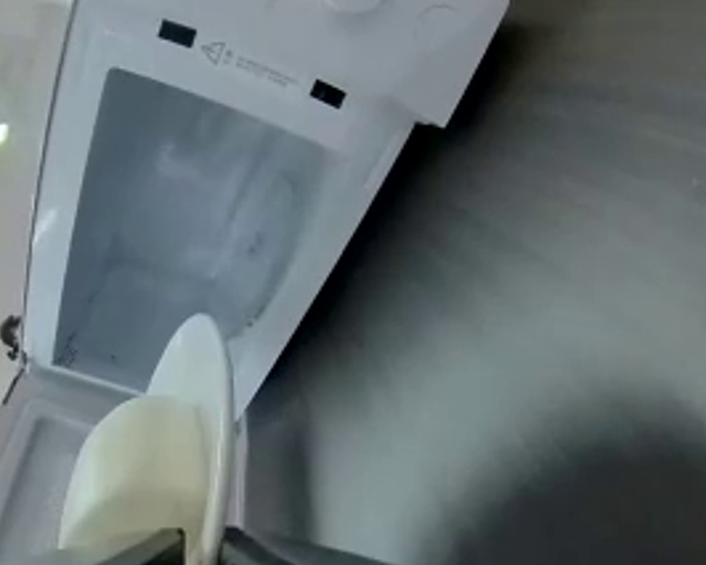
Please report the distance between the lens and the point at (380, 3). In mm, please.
About 218 mm.
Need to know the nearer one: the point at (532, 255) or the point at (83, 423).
The point at (532, 255).
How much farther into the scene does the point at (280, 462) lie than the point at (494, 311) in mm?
About 121 mm.
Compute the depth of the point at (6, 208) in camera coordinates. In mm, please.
About 3819 mm.
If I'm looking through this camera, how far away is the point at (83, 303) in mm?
About 398 mm.
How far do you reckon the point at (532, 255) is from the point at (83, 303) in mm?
About 445 mm.
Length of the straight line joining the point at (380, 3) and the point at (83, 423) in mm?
About 394 mm.
